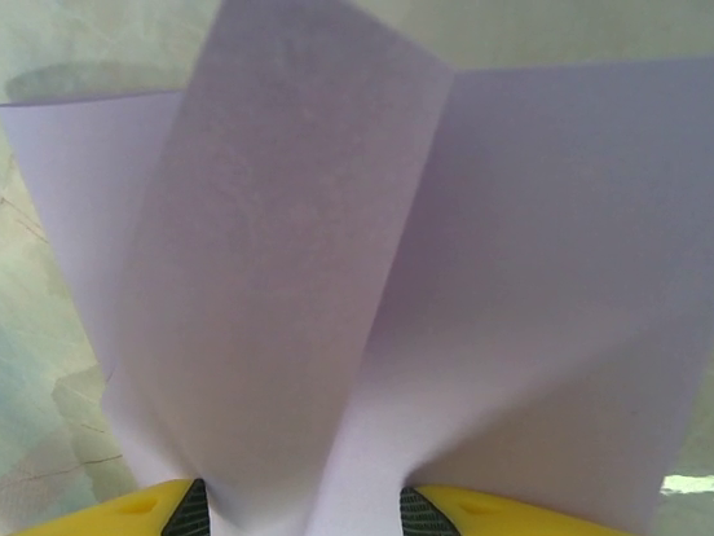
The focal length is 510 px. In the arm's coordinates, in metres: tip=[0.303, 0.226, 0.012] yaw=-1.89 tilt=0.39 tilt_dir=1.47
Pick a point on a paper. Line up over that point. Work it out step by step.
Paper: at (549, 303)
Spot straight below the gripper: (319, 485)
Error right in the image ≈ 0.030 m
Error up in the image ≈ 0.046 m
Image right, in the arm's axes = (cos(yaw), sin(yaw)) = (cos(-1.89), sin(-1.89)) = (-0.314, -0.949)
Image up, in the arm's axes = (-sin(yaw), cos(yaw)) = (0.949, -0.314)
Move = error right * image right + error up * image up = 0.030 * (-0.314, -0.949) + 0.046 * (0.949, -0.314) = (0.034, -0.043) m
New position = tip + move = (0.303, 0.226) + (0.034, -0.043) = (0.337, 0.183) m
Length of the move = sqrt(0.034^2 + (-0.043)^2) = 0.055 m
Lined up already (within 0.02 m)? 0.055 >= 0.02, so no
